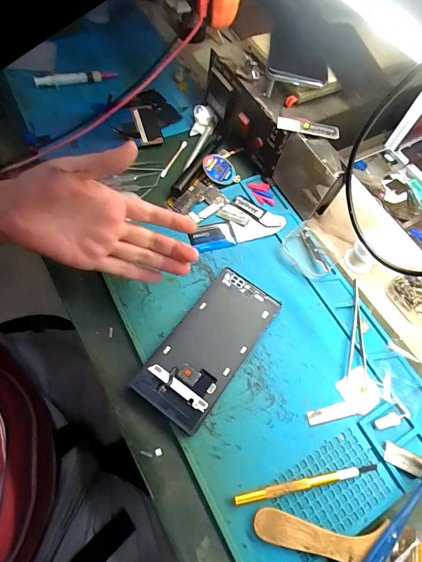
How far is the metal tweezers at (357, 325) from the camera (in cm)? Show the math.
Edges: (355, 279), (365, 384)
Actual size across the view ≈ 11.7 cm
Size in the image = √((365 − 355)² + (384 − 279)²) = 105 px
Focal length ≈ 350 px
Distance from the camera = focal length × actual size / size in the image = 350 × 11.7 / 105 = 39.0 cm
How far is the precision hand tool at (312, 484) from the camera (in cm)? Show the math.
Edges: (232, 502), (376, 466)
Actual size across the view ≈ 13.2 cm
Size in the image = √((376 − 232)² + (502 − 466)²) = 148 px
Distance from the camera = focal length × actual size / size in the image = 350 × 13.2 / 148 = 31.2 cm
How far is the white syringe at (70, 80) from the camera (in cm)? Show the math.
Edges: (33, 82), (117, 76)
Actual size across the view ≈ 12.1 cm
Size in the image = √((117 − 33)² + (82 − 76)²) = 84 px
Distance from the camera = focal length × actual size / size in the image = 350 × 12.1 / 84 = 50.4 cm
